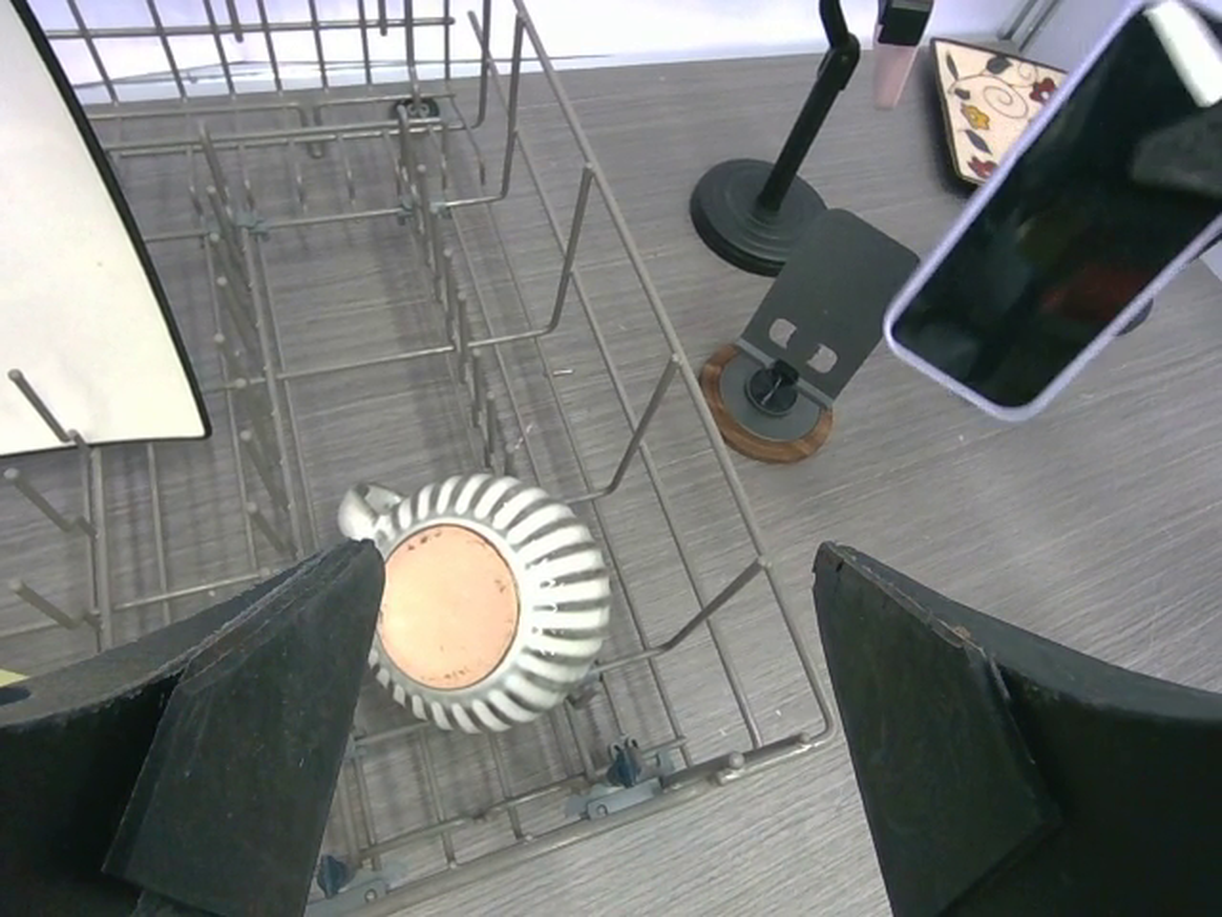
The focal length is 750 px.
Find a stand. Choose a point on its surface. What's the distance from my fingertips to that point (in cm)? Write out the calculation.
Where the fingertips would meet: pixel (595, 554), depth ~ 14.9 cm
Stand: pixel (753, 209), depth ~ 56.0 cm
Ahead = object depth - fingertip depth = 56.0 - 14.9 = 41.1 cm
Right of the fingertips ~ 10.8 cm
Down from the fingertips ~ -20.8 cm
Distance = sqrt(ahead**2 + right**2 + down**2) = sqrt(41.1**2 + 10.8**2 + (-20.8)**2) = 47.3 cm
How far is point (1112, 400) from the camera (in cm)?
57.2
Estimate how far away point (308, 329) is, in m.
0.451
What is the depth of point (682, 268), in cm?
54.2
